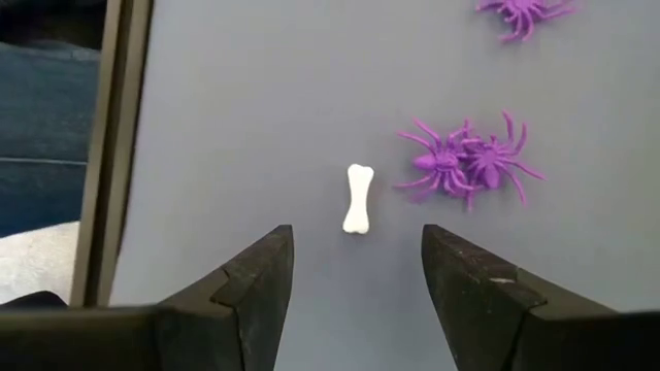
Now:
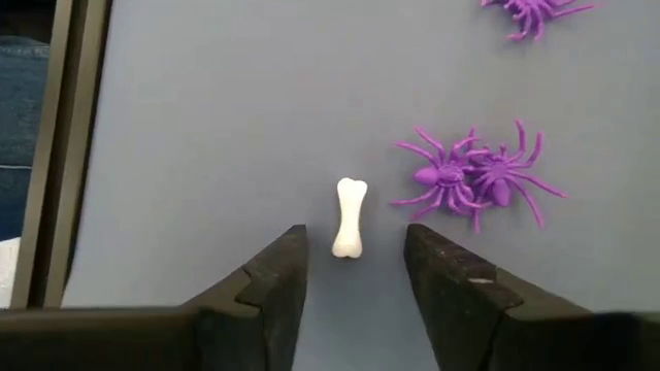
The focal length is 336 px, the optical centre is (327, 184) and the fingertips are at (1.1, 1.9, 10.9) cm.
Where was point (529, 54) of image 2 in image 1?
[520, 53]
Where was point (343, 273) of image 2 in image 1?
[353, 249]
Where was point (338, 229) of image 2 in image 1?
[348, 209]
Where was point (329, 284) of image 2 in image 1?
[339, 260]
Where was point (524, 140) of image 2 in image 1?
[512, 130]
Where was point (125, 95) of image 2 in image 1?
[165, 95]
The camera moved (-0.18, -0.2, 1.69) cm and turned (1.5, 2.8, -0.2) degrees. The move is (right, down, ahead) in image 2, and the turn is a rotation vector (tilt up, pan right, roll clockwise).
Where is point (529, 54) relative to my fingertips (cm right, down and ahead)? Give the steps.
Match in image 1: (520, 53)
Lens distortion: small
With the camera's turn undone = (520, 53) rotated by (-1.5, -2.8, 0.2) degrees = (497, 67)
Shift in x = 497 - 529 = -32 px
Pixels from centre = 497 - 327 = 170 px
Depth = (focal length * move right - pixels from centre * move ahead) / shift = (336 * (-0.18) - 170 * 1.69) / (-32) = (-60.48 - 287.3) / (-32) = -347.78 / (-32) = 10.9 cm
Right of the camera = (x - centre x) * depth / focal length = (529 - 327) * 10.9 / 336 = 6.6 cm
Down from the camera = (y - centre y) * depth / focal length = (54 - 184) * 10.9 / 336 = -4.2 cm
From the fingertips = (right, down, depth) - fingertips = (6.6, -4.2, 10.9) - (1.1, 1.9, 10.9) = (5.5, -6.1, 0.0) cm
Between the fingers? no
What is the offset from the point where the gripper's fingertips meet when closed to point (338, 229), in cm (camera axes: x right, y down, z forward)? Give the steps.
Match in image 1: (348, 209)
Lens distortion: small
With the camera's turn undone = (348, 209) rotated by (-1.5, -2.8, 0.2) degrees = (331, 218)
Shift in y = 218 - 229 = -11 px
Pixels from centre = 218 - 184 = 34 px
Depth = (focal length * move down - pixels from centre * move ahead) / shift = (336 * (-0.2) - 34 * 1.69) / (-11) = (-67.2 - 57.46) / (-11) = -124.66 / (-11) = 11.3 cm
Right of the camera = (x - centre x) * depth / focal length = (338 - 327) * 11.3 / 336 = 0.4 cm
Down from the camera = (y - centre y) * depth / focal length = (229 - 184) * 11.3 / 336 = 1.5 cm
From the fingertips = (right, down, depth) - fingertips = (0.4, 1.5, 11.3) - (1.1, 1.9, 10.9) = (-0.7, -0.4, 0.4) cm
Between the fingers? maybe
